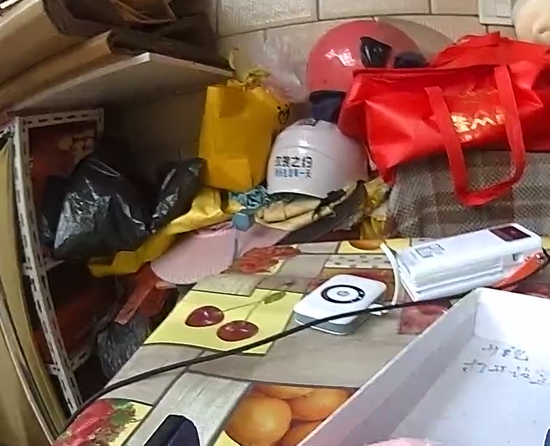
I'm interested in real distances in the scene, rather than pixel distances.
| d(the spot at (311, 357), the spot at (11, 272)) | 78.8 centimeters |
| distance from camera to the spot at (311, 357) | 30.8 centimeters |
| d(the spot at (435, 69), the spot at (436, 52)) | 18.3 centimeters |
